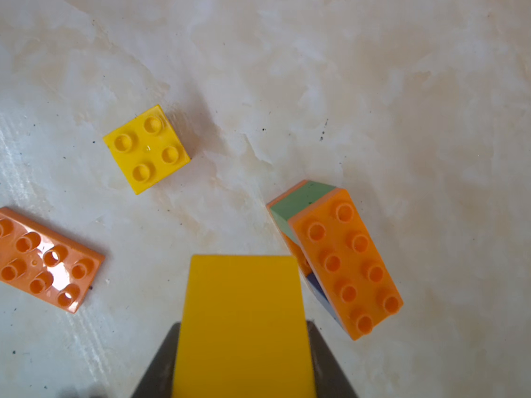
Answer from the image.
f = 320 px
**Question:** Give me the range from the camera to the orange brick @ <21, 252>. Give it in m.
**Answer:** The depth is 0.172 metres.

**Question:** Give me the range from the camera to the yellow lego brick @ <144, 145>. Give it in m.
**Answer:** The depth is 0.158 metres.

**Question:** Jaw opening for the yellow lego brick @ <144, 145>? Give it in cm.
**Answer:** About 3.2 centimetres, judging by the image.

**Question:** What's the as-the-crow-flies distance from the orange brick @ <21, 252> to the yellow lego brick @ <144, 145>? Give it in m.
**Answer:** I'd say 0.091 metres.

